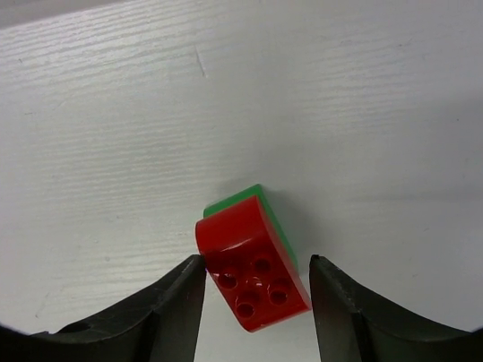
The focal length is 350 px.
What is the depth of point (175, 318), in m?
0.100
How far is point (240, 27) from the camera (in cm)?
15.3
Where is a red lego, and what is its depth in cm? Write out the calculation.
Position in the image: (252, 269)
Opposite edges: (222, 211), (277, 321)
Span in the image = √((277 − 222)² + (321 − 211)²) = 123 px
Real span ≈ 5.5 cm
Distance = focal length × real span / span in the image = 350 × 5.5 / 123 = 15.7 cm
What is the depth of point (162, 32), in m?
0.155
